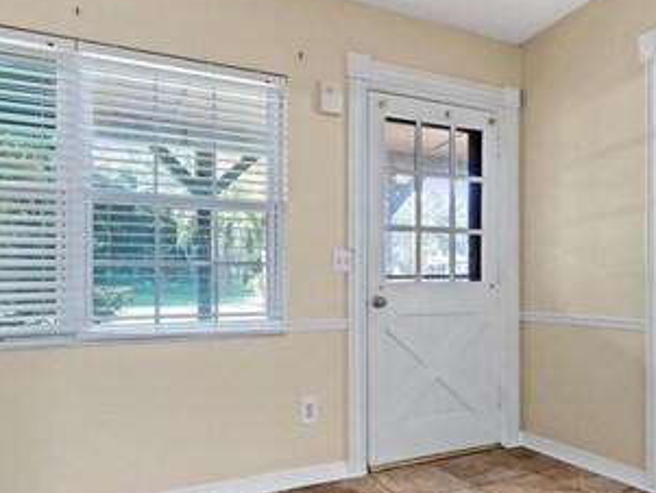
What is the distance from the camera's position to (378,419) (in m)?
3.17

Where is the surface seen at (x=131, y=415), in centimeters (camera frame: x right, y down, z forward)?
(-89, 78, 259)

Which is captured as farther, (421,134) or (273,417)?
(421,134)

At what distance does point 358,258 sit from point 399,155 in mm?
699

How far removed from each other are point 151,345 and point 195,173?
85cm

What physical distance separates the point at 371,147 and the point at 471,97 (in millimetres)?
814

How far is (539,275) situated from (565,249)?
26 cm

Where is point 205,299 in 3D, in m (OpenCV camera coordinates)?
(-0.59, 0.27, 2.78)

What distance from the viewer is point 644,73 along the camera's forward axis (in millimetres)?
2930

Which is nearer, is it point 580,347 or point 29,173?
point 29,173

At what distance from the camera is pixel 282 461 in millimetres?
2899

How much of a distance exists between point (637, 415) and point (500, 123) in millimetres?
1914

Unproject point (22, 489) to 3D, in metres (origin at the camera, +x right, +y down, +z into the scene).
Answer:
(-1.27, 1.03, 2.37)

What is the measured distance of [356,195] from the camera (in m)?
3.13

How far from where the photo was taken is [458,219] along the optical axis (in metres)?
3.53

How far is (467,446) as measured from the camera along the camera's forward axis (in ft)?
11.3

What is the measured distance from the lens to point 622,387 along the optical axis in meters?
2.97

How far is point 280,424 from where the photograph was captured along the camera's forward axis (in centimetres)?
291

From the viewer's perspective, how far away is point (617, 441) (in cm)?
297

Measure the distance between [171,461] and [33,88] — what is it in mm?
1770
